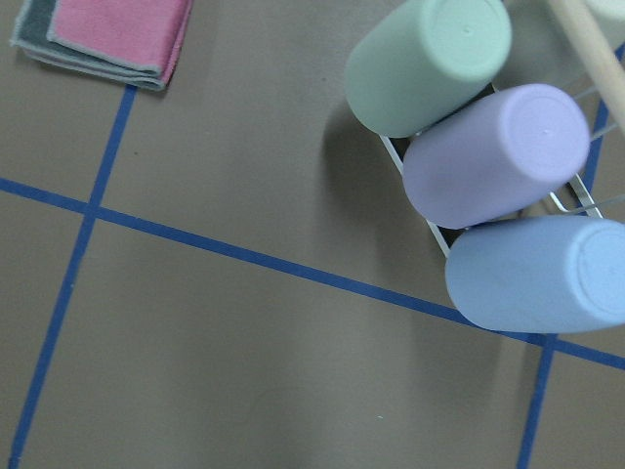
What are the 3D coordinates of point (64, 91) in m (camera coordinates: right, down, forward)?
(-0.210, -0.120, 0.381)

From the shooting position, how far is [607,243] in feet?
0.75

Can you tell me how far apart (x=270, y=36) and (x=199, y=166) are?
0.423ft

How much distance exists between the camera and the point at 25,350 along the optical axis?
1.208 feet

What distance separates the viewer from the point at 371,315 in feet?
1.25

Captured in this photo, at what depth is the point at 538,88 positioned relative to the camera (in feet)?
0.77

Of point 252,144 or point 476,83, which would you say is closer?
point 476,83

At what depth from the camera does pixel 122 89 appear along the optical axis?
38.3 cm

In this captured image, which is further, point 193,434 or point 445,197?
point 193,434

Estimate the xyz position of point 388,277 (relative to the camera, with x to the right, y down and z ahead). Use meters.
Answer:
(0.064, 0.038, 0.382)

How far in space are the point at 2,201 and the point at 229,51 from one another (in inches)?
9.01

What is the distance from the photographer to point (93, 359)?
37.0 centimetres

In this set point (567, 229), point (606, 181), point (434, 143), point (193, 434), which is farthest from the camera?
point (606, 181)

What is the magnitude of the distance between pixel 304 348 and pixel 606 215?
0.29 meters

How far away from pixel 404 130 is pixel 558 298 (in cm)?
14.4

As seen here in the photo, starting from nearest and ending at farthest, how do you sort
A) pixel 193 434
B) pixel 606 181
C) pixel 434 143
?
pixel 434 143 < pixel 193 434 < pixel 606 181

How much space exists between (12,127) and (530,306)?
1.366 ft

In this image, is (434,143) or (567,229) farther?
(434,143)

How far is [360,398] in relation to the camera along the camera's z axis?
1.231 feet

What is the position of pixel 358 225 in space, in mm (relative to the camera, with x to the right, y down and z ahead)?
(39, -7, 384)

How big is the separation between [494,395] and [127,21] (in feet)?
1.45

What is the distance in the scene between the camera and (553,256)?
23.4cm

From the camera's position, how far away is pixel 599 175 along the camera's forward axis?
1.289 ft
